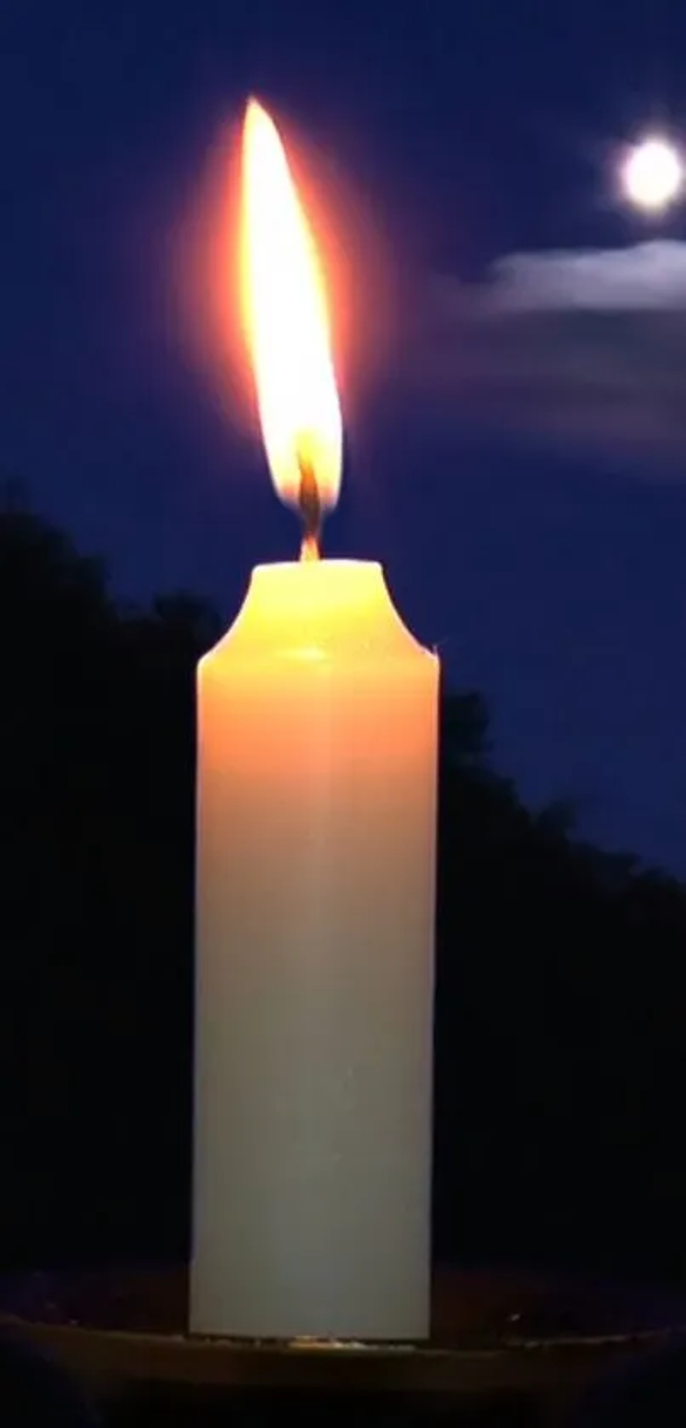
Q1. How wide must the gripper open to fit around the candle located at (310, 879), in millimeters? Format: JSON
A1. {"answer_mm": 21}

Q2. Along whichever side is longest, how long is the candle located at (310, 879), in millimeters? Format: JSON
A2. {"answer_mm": 111}

